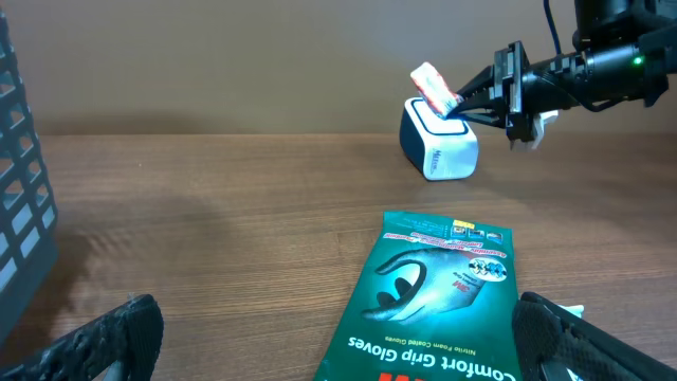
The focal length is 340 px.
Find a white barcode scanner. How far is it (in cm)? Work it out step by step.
Pixel: (438, 141)
Opposite edges: (401, 126), (475, 166)
Span in pixels = sqrt((475 - 401)^2 + (166 - 126)^2) = 84 px
Physical span: about 12.6 cm
Distance = focal length * physical span / span in pixels = 340 * 12.6 / 84 = 51.0 cm
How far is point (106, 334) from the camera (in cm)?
7.1
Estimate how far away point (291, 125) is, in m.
0.601
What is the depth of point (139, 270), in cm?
31.6
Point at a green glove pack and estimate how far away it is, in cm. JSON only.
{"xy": [424, 329], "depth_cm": 25.8}
